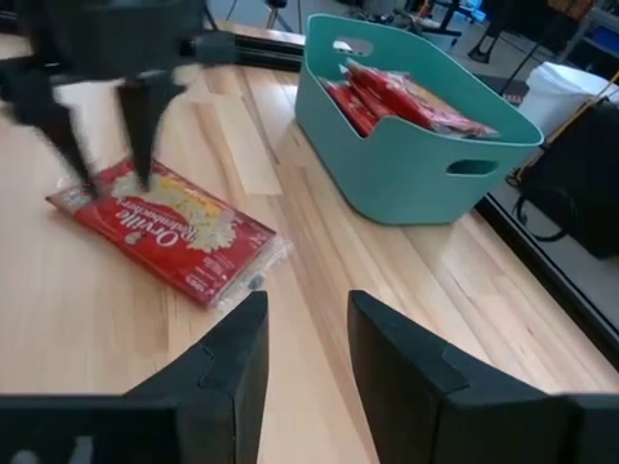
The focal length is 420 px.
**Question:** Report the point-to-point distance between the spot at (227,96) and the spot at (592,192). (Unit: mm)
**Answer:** Roughly 2068 millimeters

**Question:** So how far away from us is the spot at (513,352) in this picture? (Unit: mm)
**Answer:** Roughly 374 millimeters

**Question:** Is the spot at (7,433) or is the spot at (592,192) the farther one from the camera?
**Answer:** The spot at (592,192)

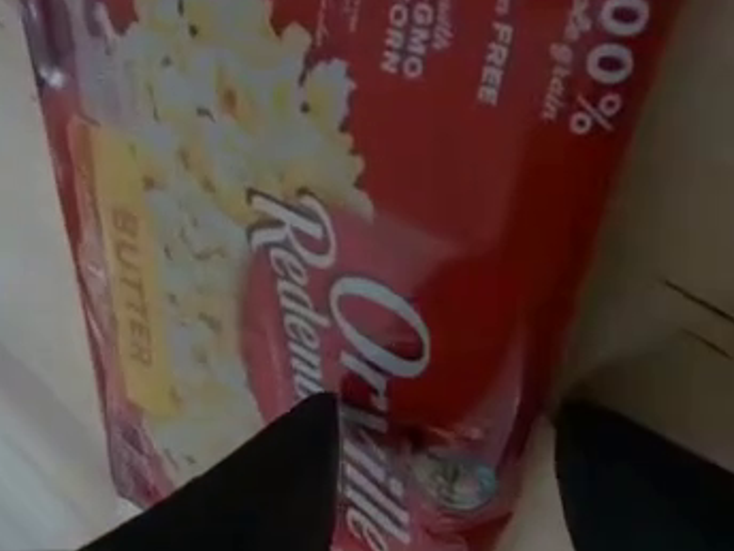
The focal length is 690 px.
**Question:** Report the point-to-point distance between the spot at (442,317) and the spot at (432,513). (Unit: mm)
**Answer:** Roughly 38 millimeters

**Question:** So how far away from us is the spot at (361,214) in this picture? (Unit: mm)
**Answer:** Roughly 92 millimeters

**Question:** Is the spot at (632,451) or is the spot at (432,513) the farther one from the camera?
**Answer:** The spot at (432,513)

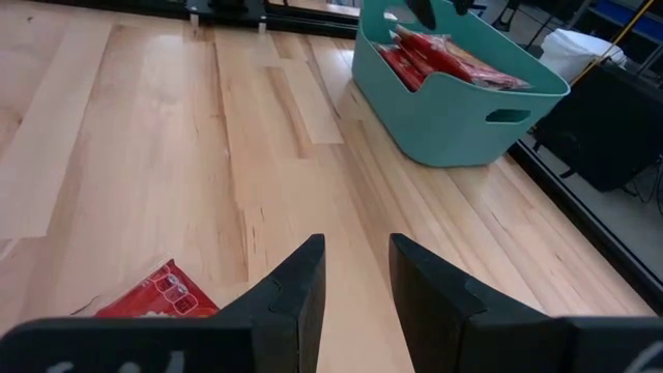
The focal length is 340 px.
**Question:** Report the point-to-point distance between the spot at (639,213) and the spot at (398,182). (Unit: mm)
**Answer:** Roughly 2289 millimeters

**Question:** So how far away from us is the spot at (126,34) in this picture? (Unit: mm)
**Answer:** Roughly 460 millimeters

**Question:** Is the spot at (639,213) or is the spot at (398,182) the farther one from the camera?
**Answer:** The spot at (639,213)

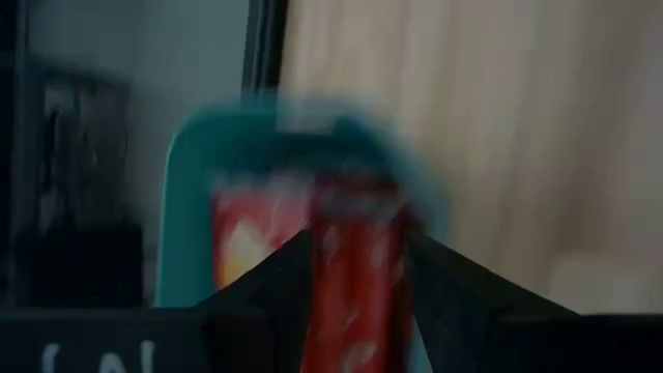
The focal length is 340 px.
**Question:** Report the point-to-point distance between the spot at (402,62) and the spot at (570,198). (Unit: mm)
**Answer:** Roughly 149 millimeters

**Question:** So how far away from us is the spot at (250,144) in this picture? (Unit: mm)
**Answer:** Roughly 258 millimeters

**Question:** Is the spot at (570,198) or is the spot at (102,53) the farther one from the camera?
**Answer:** The spot at (102,53)

